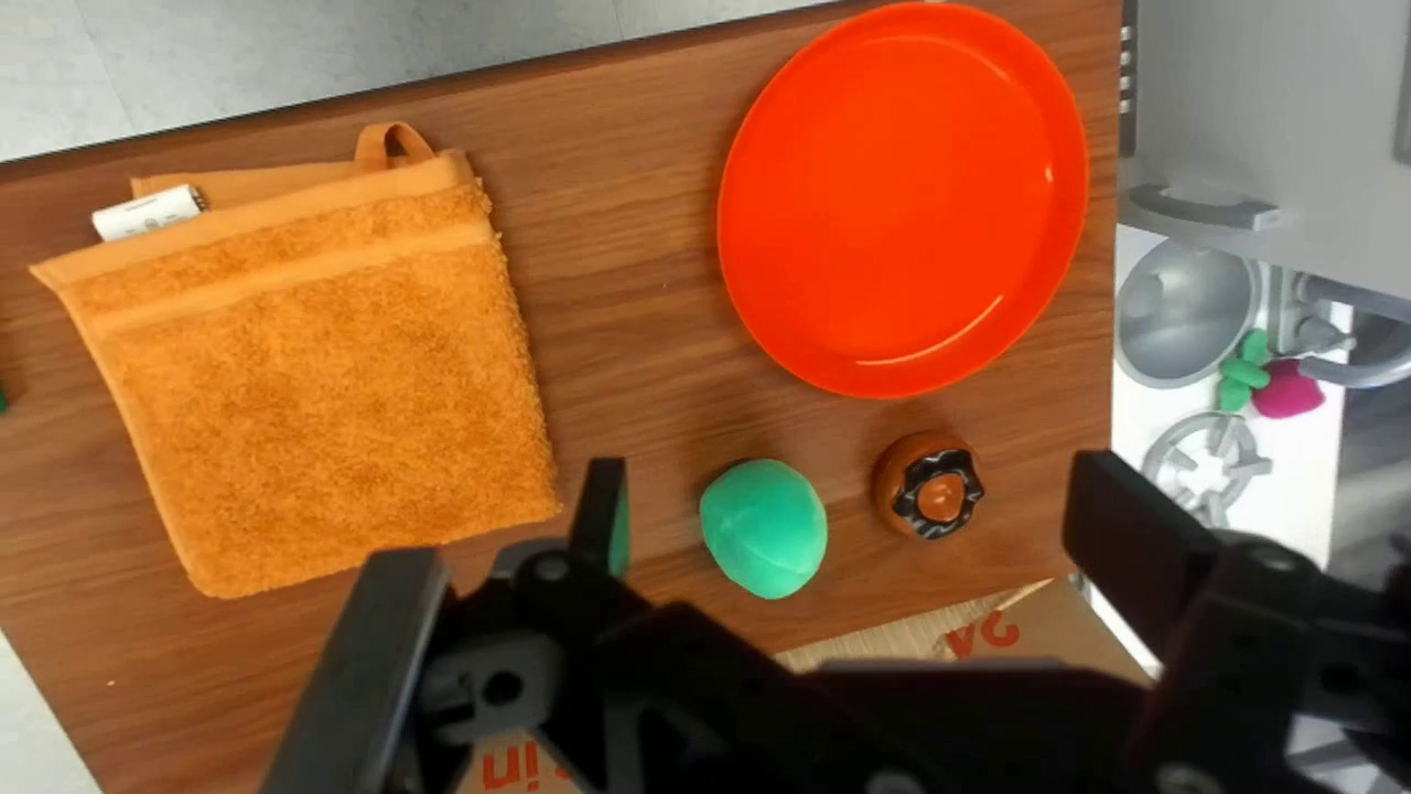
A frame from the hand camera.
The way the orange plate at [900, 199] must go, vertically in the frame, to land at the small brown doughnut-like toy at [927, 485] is down.
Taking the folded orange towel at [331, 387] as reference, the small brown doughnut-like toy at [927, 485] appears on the right side in the photo.
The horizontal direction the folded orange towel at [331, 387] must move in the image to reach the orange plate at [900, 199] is right.
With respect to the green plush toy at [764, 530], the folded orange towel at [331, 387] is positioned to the left in the frame.
